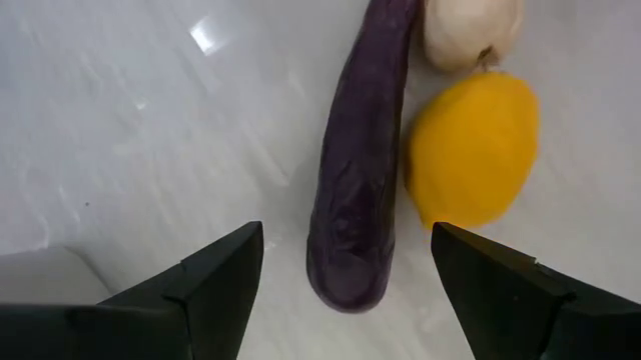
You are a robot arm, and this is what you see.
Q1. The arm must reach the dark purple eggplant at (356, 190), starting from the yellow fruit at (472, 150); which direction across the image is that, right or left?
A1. left

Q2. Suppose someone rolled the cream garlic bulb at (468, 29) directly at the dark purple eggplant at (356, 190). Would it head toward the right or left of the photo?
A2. left

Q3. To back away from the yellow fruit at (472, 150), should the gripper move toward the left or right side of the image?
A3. left

